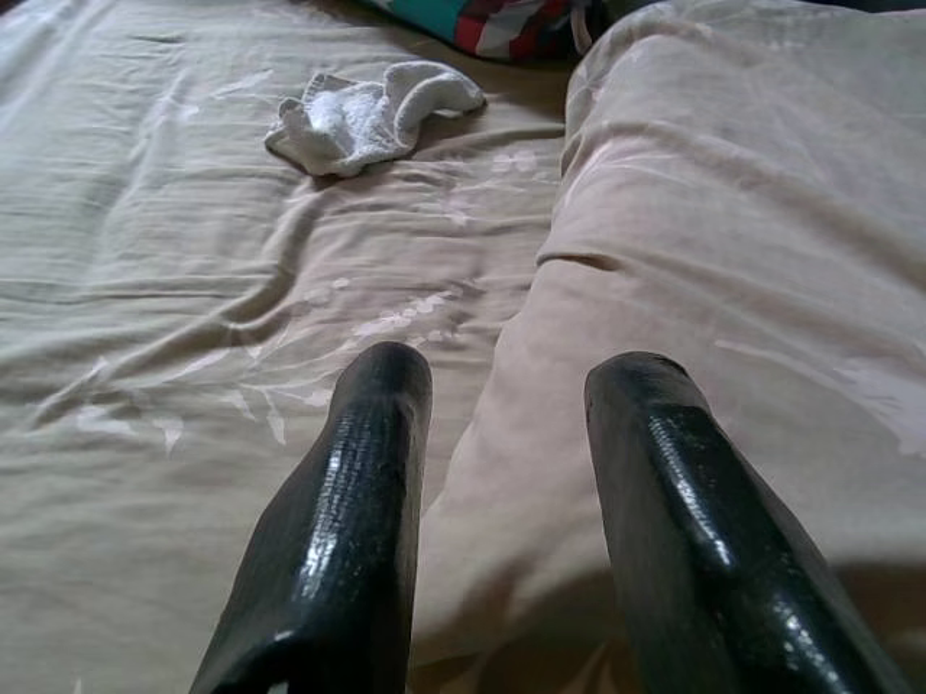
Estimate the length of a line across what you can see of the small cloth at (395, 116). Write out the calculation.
Physical size ≈ 21.5 cm
Edges: (267, 135), (480, 105)
Apparent size = √((480 - 267)² + (135 - 105)²) = 215 px
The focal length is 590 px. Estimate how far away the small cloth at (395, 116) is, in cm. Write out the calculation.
Depth = focal length × physical size / apparent size = 590 × 21.5 / 215 = 59.0 cm
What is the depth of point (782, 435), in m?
0.18
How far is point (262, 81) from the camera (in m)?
0.63
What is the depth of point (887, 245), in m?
0.26
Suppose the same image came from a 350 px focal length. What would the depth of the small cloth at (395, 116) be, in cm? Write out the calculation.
Depth = focal length × physical size / apparent size = 350 × 21.5 / 215 = 35.0 cm
